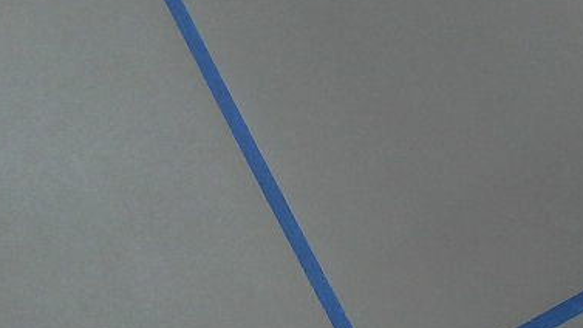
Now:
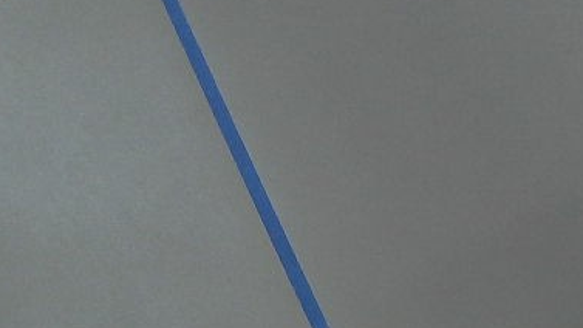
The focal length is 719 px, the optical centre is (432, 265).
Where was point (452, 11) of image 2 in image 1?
out of view
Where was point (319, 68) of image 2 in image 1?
[306, 11]
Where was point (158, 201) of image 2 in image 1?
[144, 158]
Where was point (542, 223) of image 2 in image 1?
[545, 161]
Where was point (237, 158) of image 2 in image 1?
[224, 109]
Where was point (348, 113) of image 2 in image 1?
[339, 56]
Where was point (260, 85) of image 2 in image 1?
[245, 32]
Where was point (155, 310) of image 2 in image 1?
[146, 270]
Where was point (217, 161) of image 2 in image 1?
[203, 113]
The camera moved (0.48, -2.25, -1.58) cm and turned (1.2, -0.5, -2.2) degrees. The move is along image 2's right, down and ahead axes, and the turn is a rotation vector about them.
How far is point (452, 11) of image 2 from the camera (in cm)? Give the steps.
In image 1: out of view, so can't triangulate
Estimated depth ≈ 42.8 cm
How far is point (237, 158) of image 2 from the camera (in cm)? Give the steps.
In image 1: (224, 109)
Lens distortion: small
With the camera's turn undone = (224, 109) rotated by (-1.2, 0.5, 2.2) degrees = (237, 117)
Disparity in y = 117 - 158 = -41 px
Pixels from centre = 117 - 265 = -148 px
Depth = (focal length * move down - pixels from centre * move ahead) / disparity = (719 * (-2.25) - (-148) * (-1.58)) / (-41) = (-1617.75 - 233.84) / (-41) = -1851.59 / (-41) = 45.2 cm
